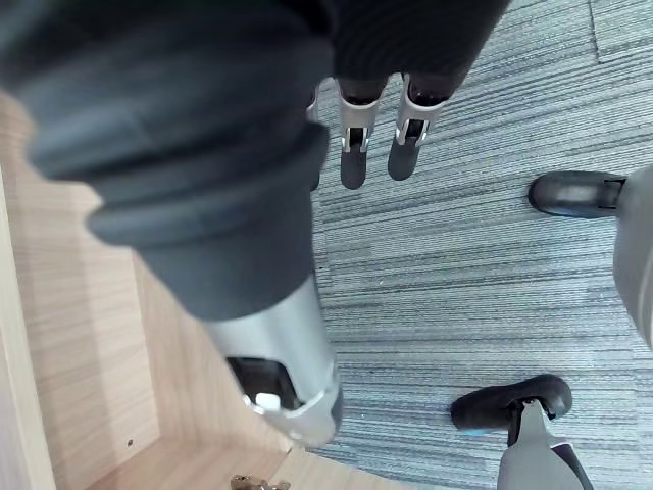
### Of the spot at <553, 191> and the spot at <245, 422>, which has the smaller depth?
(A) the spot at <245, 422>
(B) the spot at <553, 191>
B

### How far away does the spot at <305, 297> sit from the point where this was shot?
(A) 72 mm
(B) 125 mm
A

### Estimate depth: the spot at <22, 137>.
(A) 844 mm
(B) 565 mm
B

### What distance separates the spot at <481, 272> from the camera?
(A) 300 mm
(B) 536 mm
B

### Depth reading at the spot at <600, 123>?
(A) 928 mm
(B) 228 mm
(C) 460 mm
C

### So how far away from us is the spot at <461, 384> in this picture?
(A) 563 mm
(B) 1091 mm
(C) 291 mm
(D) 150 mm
A

